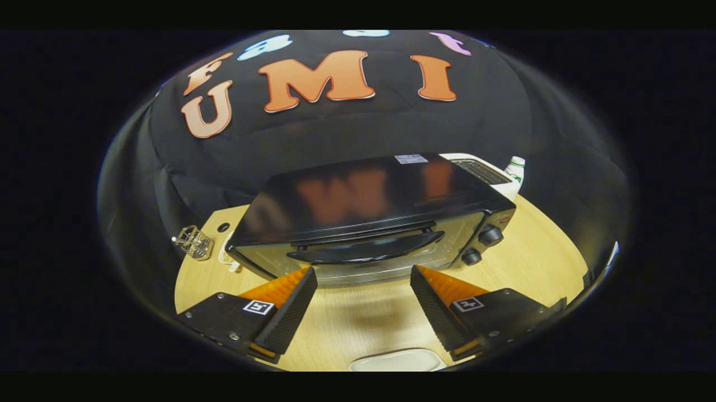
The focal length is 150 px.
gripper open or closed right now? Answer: Open, jaws well apart.
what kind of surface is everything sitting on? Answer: A light wood-look tabletop with a rounded edge.
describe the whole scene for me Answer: Fisheye view from a gripper with two black and orange fingers, facing a black toaster oven on a light wood table. A small metal wire item sits to the left of the oven, and some white items are behind it on the right and at the bottom edge of the view. Behind it all is a black cloth backdrop with colourful letters, including a large orange UMI.
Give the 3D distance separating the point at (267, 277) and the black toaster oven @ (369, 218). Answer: 21.1 centimetres
